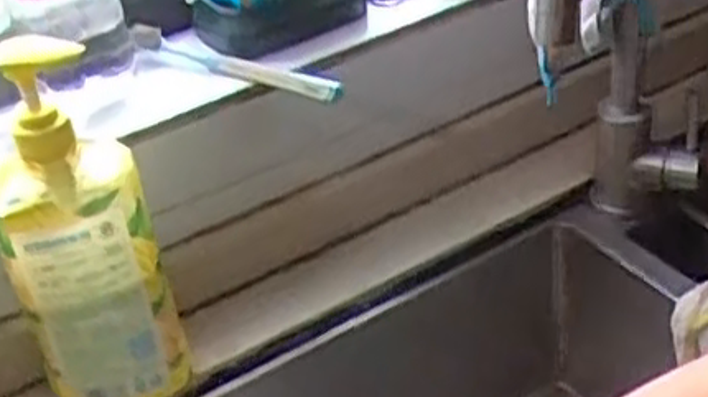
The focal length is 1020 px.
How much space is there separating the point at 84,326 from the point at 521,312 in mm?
386

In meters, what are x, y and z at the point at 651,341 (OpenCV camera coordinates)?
(0.250, 0.120, 0.848)

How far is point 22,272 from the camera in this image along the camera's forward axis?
0.62 metres

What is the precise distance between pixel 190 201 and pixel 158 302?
0.426ft

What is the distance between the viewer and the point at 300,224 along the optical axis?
83.4cm

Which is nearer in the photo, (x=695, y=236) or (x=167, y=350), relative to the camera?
(x=167, y=350)

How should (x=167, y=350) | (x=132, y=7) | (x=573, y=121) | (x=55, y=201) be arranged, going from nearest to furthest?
1. (x=55, y=201)
2. (x=167, y=350)
3. (x=132, y=7)
4. (x=573, y=121)

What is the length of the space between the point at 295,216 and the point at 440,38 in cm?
18.4

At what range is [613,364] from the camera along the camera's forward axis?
89.9cm

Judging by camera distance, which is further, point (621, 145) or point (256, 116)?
point (621, 145)

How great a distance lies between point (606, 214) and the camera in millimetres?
835

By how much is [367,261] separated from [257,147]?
0.557 feet

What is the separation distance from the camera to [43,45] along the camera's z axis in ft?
1.89

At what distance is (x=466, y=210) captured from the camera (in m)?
0.92

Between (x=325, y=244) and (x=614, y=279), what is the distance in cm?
23.7

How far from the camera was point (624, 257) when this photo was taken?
0.79 meters

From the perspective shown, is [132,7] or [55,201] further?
[132,7]

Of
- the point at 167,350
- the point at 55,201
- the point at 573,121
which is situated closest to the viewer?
the point at 55,201

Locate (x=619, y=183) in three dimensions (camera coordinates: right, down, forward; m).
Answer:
(0.217, -0.012, 0.824)

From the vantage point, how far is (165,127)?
728 millimetres

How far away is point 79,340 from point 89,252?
2.75 inches

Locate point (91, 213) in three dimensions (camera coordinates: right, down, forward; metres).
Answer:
(-0.158, 0.009, 0.619)

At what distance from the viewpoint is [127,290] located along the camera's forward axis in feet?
2.15
